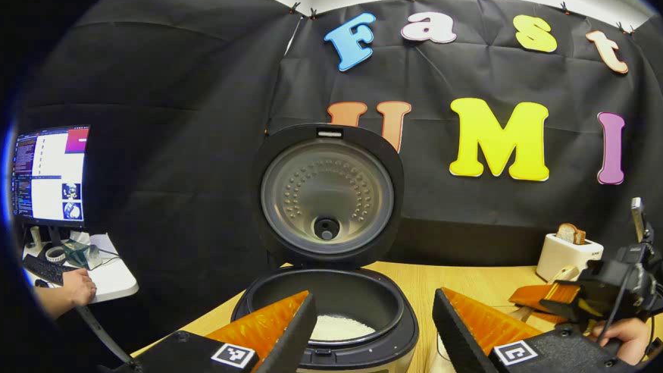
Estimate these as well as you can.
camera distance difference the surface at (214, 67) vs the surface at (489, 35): 20 centimeters
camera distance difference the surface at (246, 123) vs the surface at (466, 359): 84 centimeters
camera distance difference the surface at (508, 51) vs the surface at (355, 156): 22 centimeters
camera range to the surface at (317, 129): 29 centimeters
